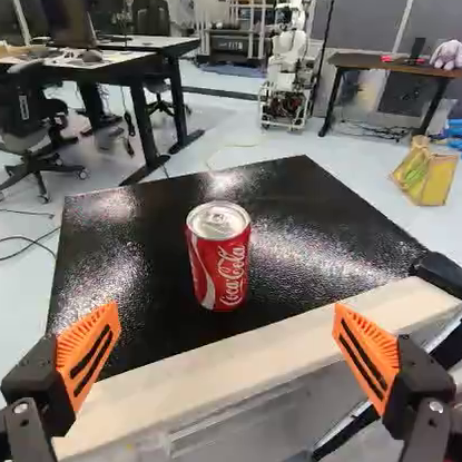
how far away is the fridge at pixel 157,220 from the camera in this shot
That's 398 millimeters.
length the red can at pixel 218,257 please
About 115 millimeters.
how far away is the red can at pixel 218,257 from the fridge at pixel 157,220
Estimated: 201 millimeters.
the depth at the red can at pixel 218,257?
Roughly 230 millimeters.
